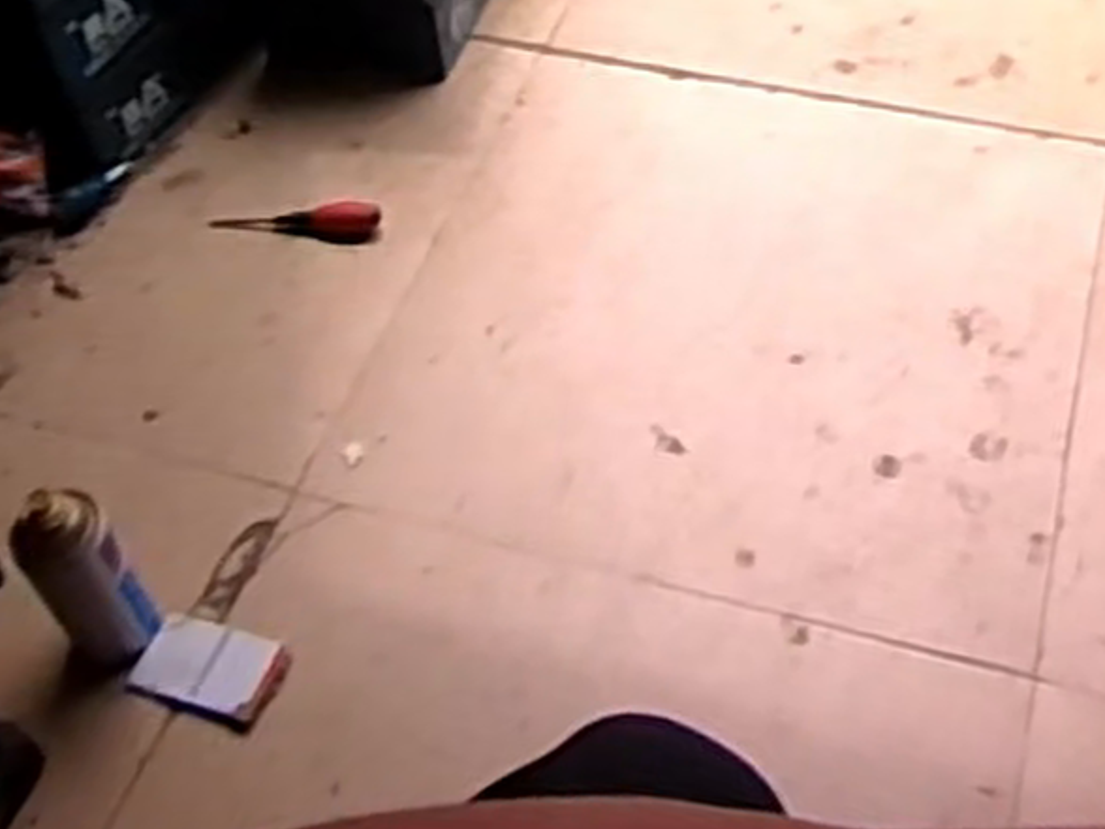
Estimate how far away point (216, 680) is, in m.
1.107
